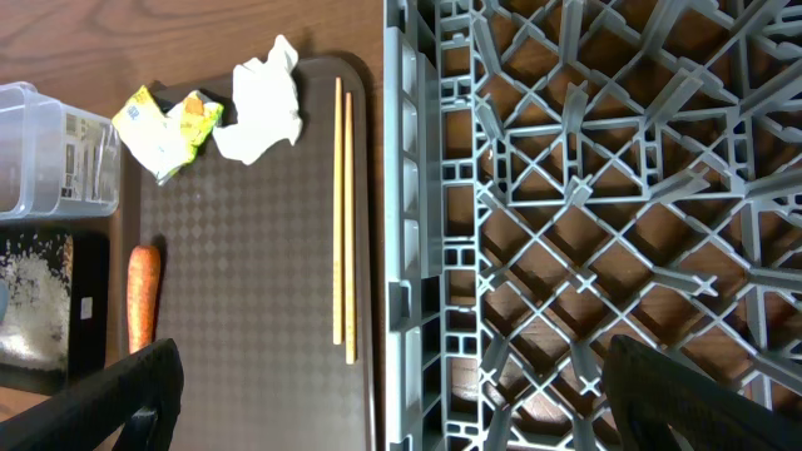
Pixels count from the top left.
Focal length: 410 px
### Nudging the tissue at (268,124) sideways with fingers on its right side in the camera's view: away from the gripper or toward the gripper?
away from the gripper

### Pushing a blind up over this picture from the bottom, which disappears first: the orange carrot or the tissue?
the orange carrot

### After rotating the image 180 degrees, does the tissue appear to the left of the orange carrot?
yes

### Is the gripper's horizontal pixel coordinate larger or smaller than the orange carrot's, when x is measured from the left edge of the camera image?
larger

